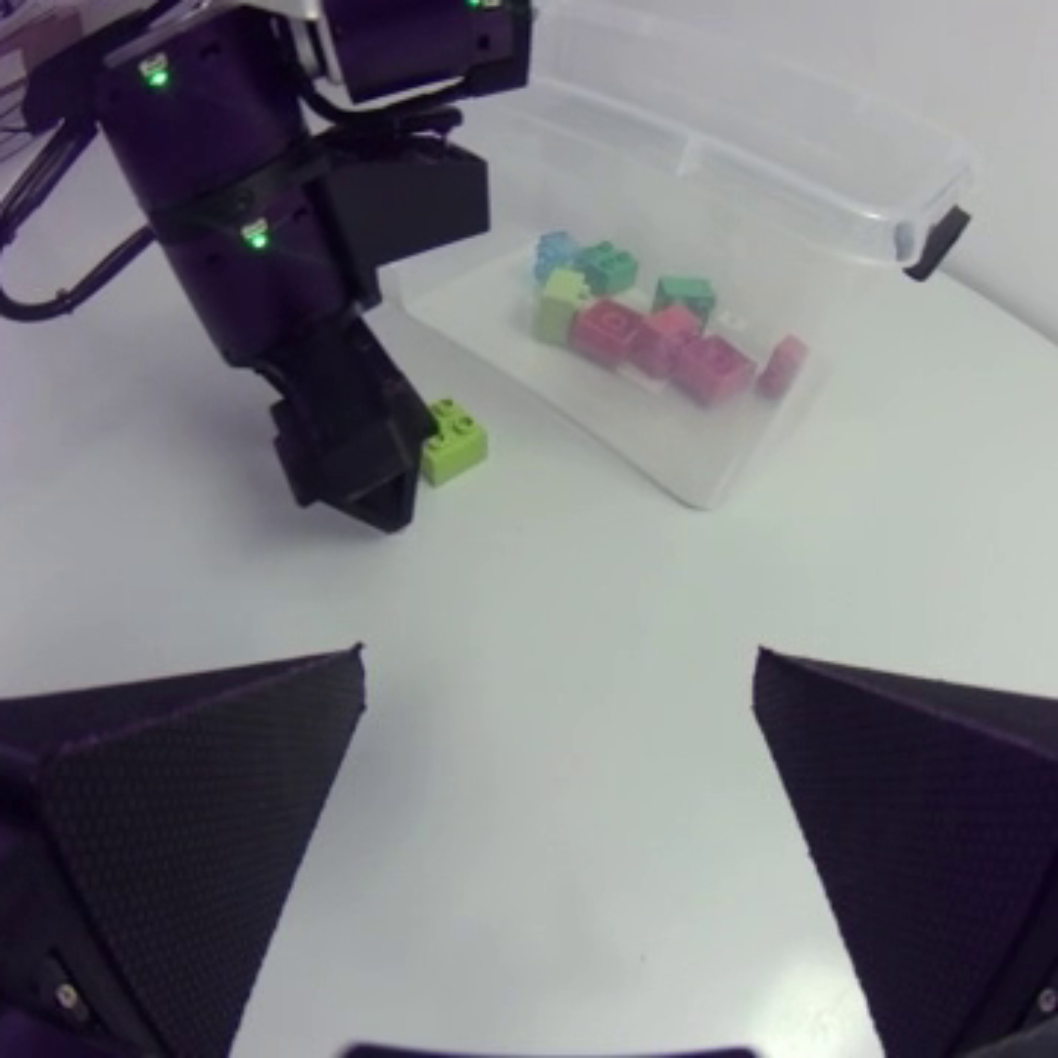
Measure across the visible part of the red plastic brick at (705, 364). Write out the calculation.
Actual size ≈ 2.7 cm
Endpoints: (686, 345), (736, 395)
Apparent size = sqrt((736 - 686)^2 + (395 - 345)^2) = 71 px
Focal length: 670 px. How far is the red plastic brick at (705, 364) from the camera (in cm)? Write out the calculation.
Depth = focal length * actual size / apparent size = 670 * 2.7 / 71 = 25.5 cm
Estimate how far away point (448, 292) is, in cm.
34.7
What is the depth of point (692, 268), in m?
0.227
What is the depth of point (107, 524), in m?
0.274
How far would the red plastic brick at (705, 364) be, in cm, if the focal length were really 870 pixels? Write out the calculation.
Depth = focal length * actual size / apparent size = 870 * 2.7 / 71 = 33.1 cm
